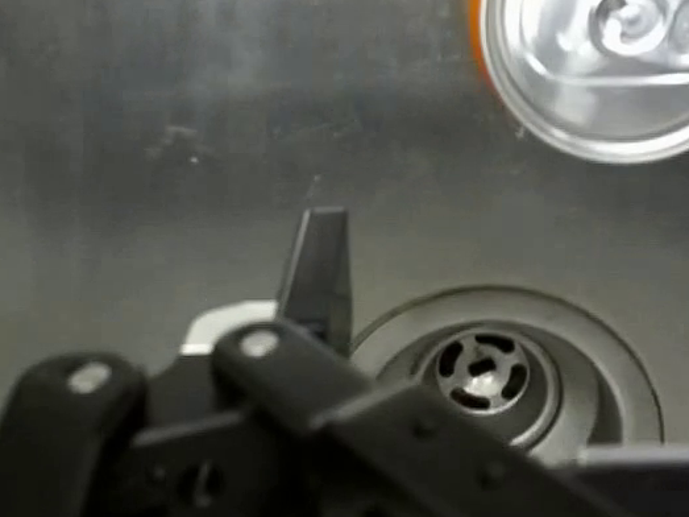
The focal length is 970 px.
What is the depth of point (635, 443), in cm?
30.5
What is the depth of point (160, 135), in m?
0.270
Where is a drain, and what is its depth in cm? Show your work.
Position in the image: (507, 348)
Edge pixels: (403, 306), (660, 434)
Apparent size = √((660 - 403)² + (434 - 306)²) = 287 px
Real size ≈ 9.2 cm
Depth = focal length · real size / apparent size = 970 · 9.2 / 287 = 31.1 cm
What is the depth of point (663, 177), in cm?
27.9
